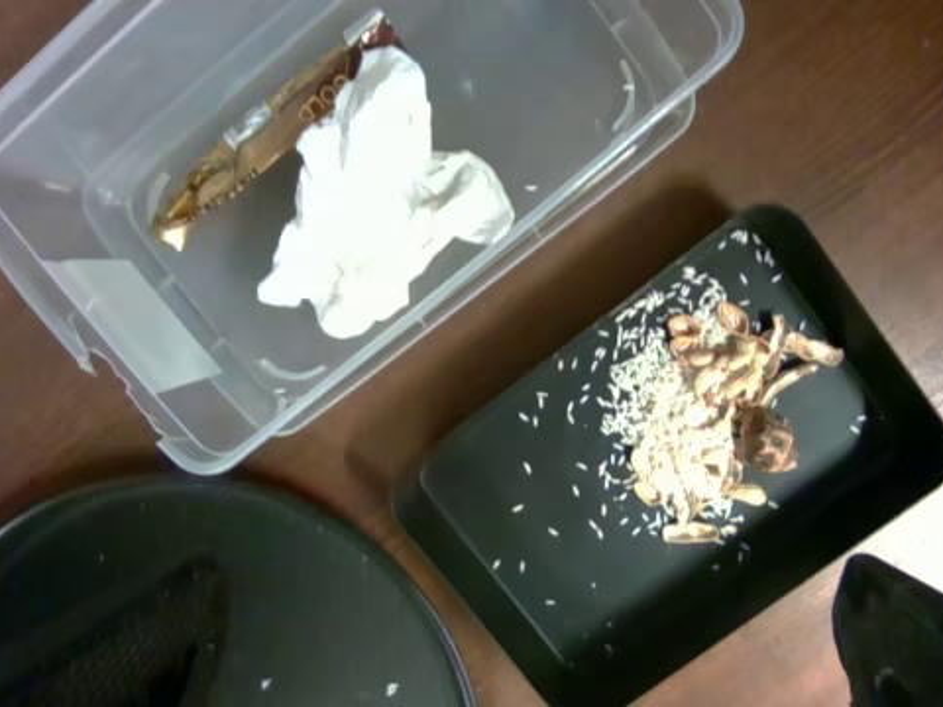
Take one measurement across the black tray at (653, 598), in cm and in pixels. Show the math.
True size ≈ 28.6 cm
Edge pixels: (474, 610), (873, 325)
Size in the image = sqrt((873 - 474)^2 + (610 - 325)^2) = 490 px
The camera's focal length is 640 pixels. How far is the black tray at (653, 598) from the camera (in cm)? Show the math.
Distance = focal length * true size / size in the image = 640 * 28.6 / 490 = 37.4 cm
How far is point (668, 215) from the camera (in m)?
0.373
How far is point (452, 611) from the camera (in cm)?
39.8
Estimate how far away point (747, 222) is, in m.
0.369
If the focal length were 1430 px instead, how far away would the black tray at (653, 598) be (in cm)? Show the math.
Distance = focal length * true size / size in the image = 1430 * 28.6 / 490 = 83.5 cm
